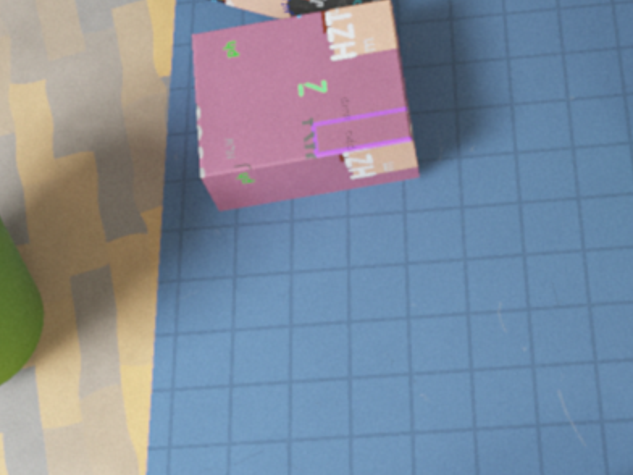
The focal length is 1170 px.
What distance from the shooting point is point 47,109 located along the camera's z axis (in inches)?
21.46

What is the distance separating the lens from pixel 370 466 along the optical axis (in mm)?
442

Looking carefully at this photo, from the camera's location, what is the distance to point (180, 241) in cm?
50.1

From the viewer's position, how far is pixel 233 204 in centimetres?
49.9

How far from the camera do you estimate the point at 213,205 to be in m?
0.506
